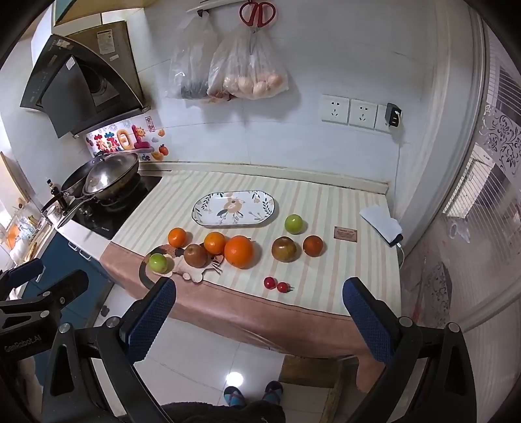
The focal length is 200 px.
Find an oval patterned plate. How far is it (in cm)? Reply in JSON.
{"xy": [202, 208], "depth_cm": 68.5}
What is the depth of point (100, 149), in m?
0.968
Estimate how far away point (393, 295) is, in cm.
41.4
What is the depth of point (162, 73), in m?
0.545
